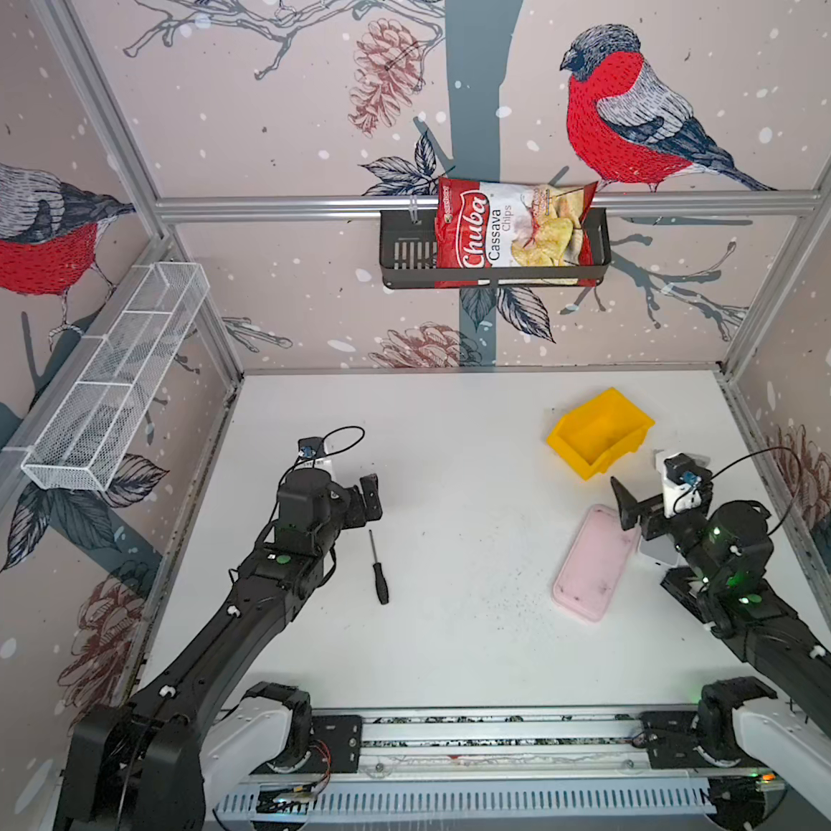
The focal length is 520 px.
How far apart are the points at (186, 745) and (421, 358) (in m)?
0.946
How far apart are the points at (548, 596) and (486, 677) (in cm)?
16.6
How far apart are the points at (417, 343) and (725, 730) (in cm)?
91.0
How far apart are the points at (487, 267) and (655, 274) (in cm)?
41.9
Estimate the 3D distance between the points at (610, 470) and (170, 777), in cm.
85.4
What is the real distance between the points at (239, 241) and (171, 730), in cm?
86.0
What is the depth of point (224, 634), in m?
0.508
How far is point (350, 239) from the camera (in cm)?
101.5
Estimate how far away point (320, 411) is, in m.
1.170
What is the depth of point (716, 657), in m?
0.839
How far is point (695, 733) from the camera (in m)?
0.739
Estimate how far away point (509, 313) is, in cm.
117.4
